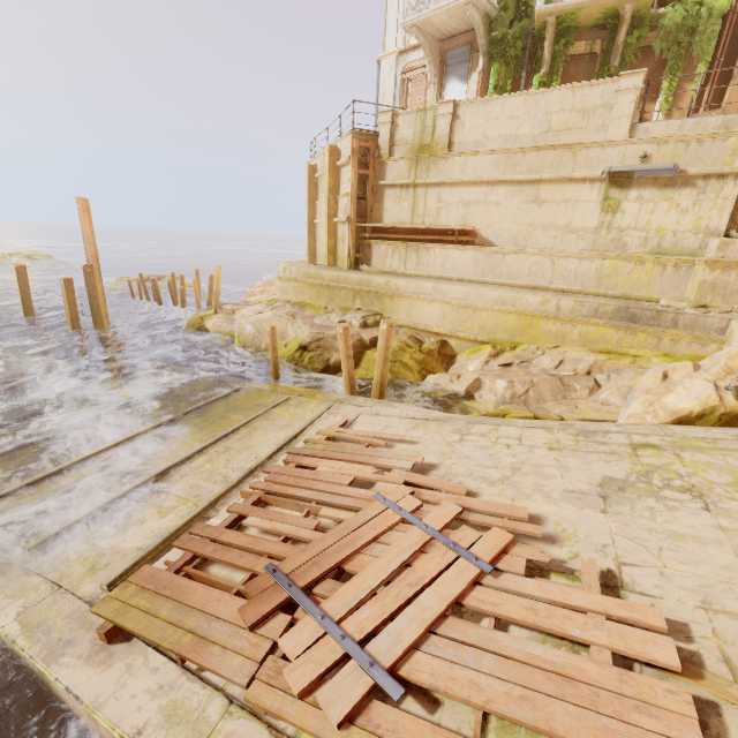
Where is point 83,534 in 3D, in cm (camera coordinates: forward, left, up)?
(520, 402, -233)

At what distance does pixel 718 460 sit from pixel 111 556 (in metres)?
8.62

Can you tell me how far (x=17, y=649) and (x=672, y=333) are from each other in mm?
12469

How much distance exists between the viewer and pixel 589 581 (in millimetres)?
3600

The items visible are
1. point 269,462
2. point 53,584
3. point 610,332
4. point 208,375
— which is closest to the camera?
point 53,584

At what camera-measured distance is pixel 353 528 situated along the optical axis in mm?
4562

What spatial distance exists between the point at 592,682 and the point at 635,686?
0.29 m

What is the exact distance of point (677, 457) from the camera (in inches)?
221

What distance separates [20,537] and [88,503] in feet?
2.78

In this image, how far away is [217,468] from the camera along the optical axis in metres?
6.65

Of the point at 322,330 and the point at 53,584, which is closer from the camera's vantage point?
the point at 53,584

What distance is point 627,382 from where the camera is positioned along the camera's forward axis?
8312mm

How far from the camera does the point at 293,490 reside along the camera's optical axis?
222 inches

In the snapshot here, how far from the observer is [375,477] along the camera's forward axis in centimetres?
572

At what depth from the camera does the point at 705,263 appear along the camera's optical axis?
29.8ft

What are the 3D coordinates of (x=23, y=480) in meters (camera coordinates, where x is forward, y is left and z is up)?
(6.36, 5.95, -1.92)

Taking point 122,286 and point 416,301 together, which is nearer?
point 416,301

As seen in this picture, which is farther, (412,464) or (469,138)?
(469,138)

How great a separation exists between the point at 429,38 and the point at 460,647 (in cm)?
2104

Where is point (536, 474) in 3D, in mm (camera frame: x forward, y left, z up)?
(5660, -2574, -1618)

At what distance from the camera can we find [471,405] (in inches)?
384

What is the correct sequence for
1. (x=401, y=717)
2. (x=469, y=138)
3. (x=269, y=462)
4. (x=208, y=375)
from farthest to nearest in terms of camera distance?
(x=469, y=138), (x=208, y=375), (x=269, y=462), (x=401, y=717)

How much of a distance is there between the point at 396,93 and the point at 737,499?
2092 cm
